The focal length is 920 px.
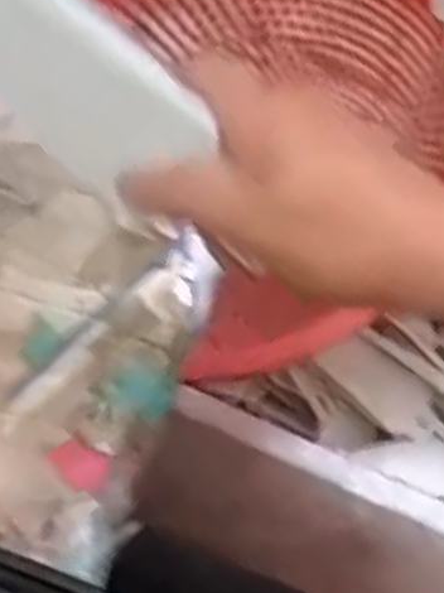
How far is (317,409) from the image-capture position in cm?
76.7

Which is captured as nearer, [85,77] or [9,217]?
[85,77]

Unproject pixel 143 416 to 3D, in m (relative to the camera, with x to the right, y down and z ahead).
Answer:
(-0.035, 0.053, 0.402)

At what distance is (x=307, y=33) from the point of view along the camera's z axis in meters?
0.821

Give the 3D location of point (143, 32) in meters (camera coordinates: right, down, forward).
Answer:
(-0.071, -0.232, 0.832)

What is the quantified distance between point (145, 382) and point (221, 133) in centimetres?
13.2

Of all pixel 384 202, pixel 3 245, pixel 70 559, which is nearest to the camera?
pixel 384 202

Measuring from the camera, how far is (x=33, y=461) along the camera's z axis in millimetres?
382

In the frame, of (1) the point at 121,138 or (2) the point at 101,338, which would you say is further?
(2) the point at 101,338

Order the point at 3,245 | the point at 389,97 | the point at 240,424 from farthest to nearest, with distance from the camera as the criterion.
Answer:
the point at 389,97
the point at 240,424
the point at 3,245

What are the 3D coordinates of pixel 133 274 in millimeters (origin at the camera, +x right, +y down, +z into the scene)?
(-43, -10, 440)

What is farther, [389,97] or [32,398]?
[389,97]

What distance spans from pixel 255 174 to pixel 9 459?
0.164 m

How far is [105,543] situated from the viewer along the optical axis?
1.213 ft

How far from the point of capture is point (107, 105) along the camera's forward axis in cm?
33.6

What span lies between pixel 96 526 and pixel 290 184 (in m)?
0.162

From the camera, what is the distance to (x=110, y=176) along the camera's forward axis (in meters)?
0.342

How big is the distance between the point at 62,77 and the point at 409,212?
133mm

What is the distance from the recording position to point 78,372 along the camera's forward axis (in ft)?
1.334

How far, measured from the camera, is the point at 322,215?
12.28 inches

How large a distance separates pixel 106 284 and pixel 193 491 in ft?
1.096

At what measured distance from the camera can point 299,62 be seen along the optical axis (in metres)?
0.842

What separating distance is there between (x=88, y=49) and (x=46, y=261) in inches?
5.34
